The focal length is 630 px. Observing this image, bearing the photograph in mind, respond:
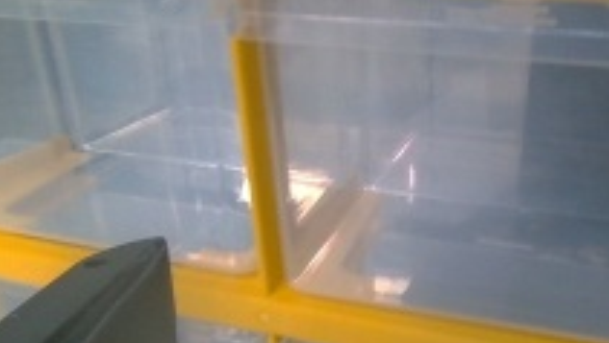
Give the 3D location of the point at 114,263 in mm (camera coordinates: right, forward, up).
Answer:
(-25, 88, -12)

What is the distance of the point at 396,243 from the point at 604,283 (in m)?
0.049

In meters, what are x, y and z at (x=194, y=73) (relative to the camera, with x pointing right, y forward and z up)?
(-0.024, 0.151, 0.022)

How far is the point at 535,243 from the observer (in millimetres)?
134

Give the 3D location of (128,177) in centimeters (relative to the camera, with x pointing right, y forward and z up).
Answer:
(-4.6, 17.6, -0.2)

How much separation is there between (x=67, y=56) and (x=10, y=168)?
1.80 inches

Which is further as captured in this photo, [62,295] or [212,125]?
[212,125]

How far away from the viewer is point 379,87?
0.135 meters

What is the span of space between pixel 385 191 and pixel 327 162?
0.015m

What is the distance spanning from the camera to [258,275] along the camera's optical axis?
0.170 m

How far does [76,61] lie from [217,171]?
44 millimetres

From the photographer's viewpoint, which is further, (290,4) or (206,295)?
(206,295)

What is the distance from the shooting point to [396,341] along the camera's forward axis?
15.1 cm

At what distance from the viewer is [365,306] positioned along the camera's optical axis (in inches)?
6.23

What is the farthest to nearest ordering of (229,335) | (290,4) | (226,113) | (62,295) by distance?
(229,335)
(226,113)
(290,4)
(62,295)

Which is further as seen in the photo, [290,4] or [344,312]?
[344,312]

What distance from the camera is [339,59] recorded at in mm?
136

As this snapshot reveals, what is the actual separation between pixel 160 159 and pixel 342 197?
4.9 centimetres

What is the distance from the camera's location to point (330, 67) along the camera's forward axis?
13.8 cm

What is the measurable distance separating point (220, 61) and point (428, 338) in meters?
0.081

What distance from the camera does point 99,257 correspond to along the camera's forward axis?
90 millimetres

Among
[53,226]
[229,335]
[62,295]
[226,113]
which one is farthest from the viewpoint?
[53,226]

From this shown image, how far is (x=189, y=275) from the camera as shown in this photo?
17.7 cm
